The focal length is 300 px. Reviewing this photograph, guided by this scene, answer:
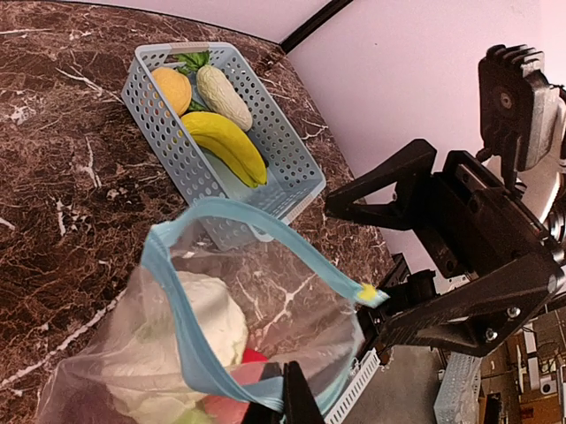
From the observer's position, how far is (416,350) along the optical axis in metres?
0.684

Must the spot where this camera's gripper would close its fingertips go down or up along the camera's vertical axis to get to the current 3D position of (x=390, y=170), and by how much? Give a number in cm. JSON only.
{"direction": "up", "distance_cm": 7.9}

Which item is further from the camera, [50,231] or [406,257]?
[406,257]

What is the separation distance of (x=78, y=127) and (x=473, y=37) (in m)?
0.847

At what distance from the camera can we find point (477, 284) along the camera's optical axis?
0.105 m

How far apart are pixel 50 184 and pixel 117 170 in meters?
0.086

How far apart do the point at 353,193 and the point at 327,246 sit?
0.411 metres

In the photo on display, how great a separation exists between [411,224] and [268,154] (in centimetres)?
35.3

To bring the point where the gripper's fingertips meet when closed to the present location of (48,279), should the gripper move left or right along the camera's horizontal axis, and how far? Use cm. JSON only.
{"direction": "left", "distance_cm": 22.3}

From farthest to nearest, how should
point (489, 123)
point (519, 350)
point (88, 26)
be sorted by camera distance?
1. point (519, 350)
2. point (88, 26)
3. point (489, 123)

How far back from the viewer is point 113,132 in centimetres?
34.4

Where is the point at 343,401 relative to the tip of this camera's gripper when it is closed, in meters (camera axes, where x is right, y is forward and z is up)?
(0.113, 0.343, -0.264)

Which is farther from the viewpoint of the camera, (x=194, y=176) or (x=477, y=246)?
(x=194, y=176)

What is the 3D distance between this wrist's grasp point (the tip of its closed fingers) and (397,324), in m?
0.051

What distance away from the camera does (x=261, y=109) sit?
491 mm

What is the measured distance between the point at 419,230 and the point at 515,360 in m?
5.098

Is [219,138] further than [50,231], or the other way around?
[219,138]

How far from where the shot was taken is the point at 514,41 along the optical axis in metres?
0.493

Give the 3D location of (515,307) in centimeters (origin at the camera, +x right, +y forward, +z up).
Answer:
(10.9, 10.4, -4.3)

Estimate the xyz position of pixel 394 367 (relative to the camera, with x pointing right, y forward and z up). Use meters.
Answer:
(0.267, 0.581, -0.343)

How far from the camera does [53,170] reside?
0.272 m

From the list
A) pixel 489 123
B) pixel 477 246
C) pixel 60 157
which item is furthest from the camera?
pixel 60 157

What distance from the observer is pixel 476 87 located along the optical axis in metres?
0.589

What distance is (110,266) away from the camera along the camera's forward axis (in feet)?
0.939

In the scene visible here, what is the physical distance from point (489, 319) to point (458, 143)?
676 millimetres

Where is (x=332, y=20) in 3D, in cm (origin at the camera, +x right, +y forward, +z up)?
(17.1, 77.5, 57.8)

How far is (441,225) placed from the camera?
0.596 ft
